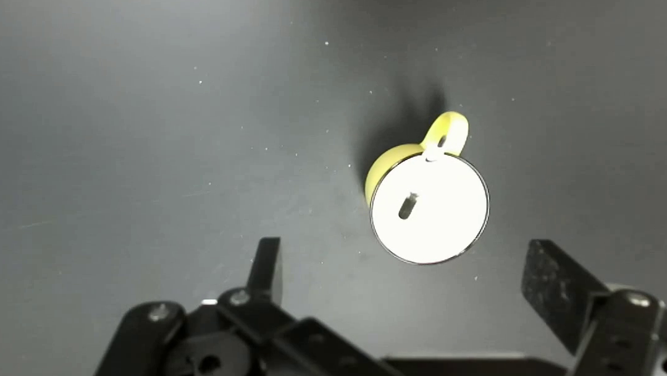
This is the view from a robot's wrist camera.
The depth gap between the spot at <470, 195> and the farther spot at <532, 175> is 0.086 metres.
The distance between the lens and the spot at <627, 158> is 0.458 metres.
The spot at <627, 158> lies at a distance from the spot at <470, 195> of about 0.201 metres.
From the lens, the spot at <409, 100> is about 0.434 metres away.
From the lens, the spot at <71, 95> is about 0.416 metres away.
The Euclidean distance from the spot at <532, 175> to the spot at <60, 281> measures 0.490 metres.
